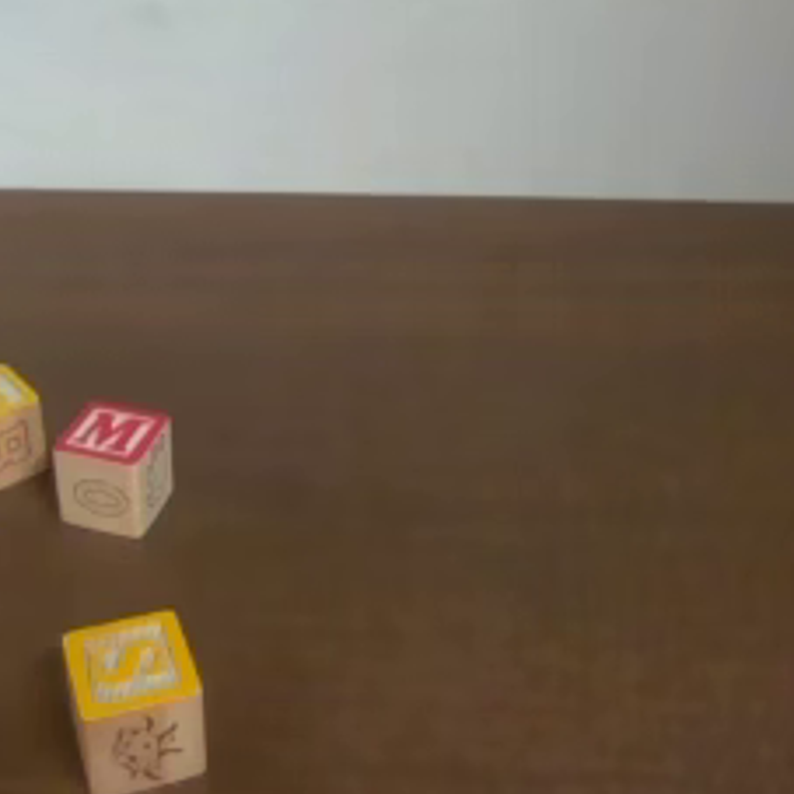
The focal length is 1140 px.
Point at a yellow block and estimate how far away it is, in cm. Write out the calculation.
Location: (131, 662)
Opposite edges: (70, 678), (186, 652)
Size in the image = sqrt((186 - 70)^2 + (678 - 652)^2) = 119 px
Actual size ≈ 3.0 cm
Depth = focal length * actual size / size in the image = 1140 * 3.0 / 119 = 28.7 cm
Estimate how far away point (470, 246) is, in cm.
56.6
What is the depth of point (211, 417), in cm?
43.9
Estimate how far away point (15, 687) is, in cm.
32.1
